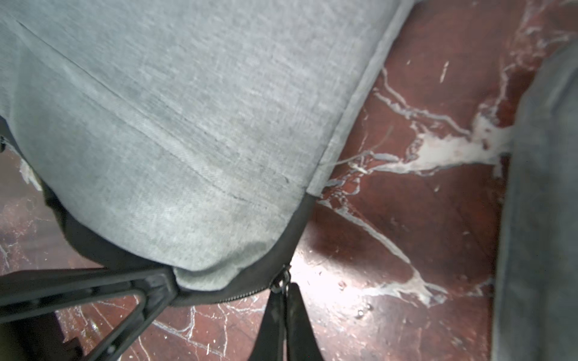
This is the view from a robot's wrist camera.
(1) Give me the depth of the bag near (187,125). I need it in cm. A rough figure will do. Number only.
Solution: 9
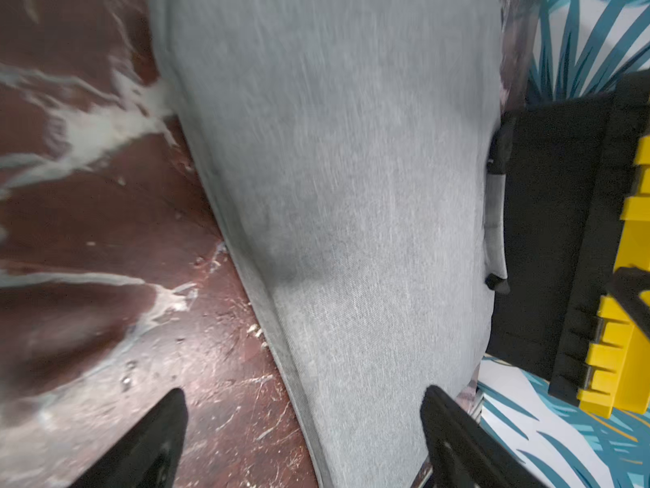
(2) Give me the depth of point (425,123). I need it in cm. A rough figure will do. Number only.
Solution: 17
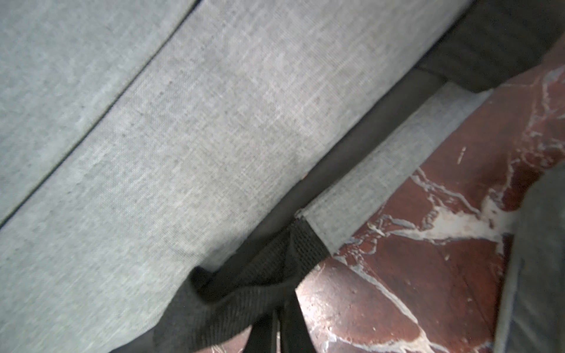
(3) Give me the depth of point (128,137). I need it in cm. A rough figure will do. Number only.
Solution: 9
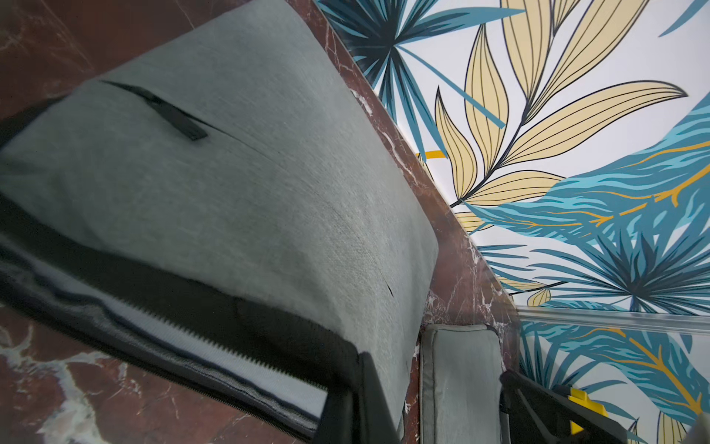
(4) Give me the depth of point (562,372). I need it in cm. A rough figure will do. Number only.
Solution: 72
